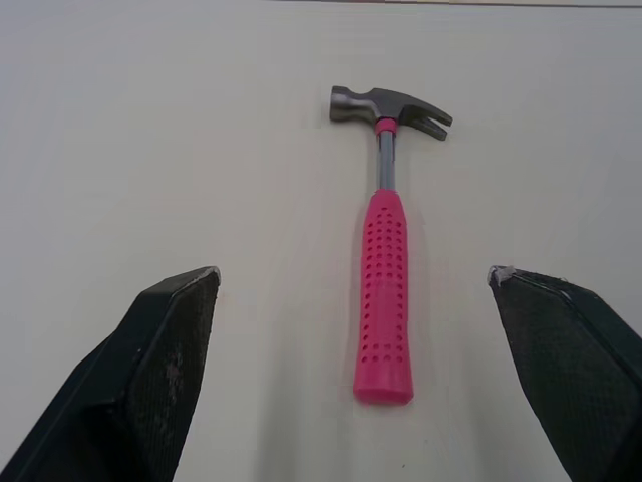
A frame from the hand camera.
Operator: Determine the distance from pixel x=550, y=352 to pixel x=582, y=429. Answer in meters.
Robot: 0.014 m.
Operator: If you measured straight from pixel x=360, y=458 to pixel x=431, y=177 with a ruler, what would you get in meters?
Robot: 0.149 m.
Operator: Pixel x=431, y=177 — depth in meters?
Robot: 0.225 m.
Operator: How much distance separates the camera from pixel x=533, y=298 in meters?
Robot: 0.082 m.
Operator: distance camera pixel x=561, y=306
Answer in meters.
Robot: 0.073 m.
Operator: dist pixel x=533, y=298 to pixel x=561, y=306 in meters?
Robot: 0.010 m.
